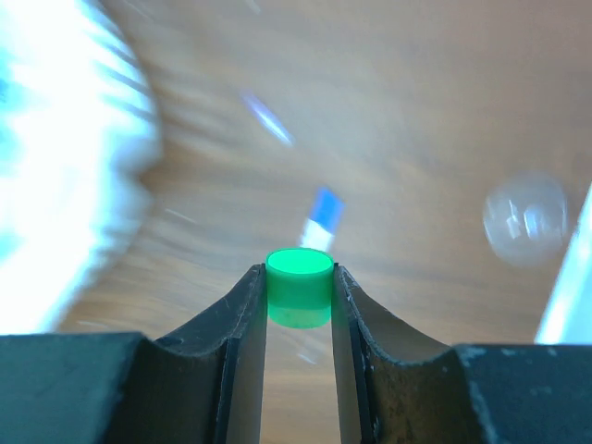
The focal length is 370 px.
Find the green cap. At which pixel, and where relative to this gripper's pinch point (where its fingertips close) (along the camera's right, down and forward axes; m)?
(299, 289), offset (0.000, 0.006, -0.009)

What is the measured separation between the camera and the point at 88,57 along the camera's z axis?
281 millimetres

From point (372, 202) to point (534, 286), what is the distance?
0.616 feet

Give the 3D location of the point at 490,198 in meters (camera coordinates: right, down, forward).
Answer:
(0.176, -0.027, 0.340)

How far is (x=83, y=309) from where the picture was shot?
344 millimetres

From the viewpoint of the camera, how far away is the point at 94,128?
289 mm

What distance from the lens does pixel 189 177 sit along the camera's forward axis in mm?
323

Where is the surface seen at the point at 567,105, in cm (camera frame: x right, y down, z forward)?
(24.1, -11.1, 32.7)

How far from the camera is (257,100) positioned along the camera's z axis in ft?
1.026

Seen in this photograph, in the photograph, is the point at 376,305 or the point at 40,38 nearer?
the point at 376,305

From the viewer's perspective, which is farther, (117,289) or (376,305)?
(117,289)

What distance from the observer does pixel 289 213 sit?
0.333 m

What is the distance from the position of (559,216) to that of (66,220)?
440 mm

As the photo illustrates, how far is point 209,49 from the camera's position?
11.95 inches

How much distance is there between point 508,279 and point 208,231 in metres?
0.294

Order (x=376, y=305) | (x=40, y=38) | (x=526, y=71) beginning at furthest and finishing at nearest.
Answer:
(x=526, y=71)
(x=40, y=38)
(x=376, y=305)

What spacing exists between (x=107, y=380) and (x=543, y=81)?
1.309 ft

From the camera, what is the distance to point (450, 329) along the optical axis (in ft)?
1.194
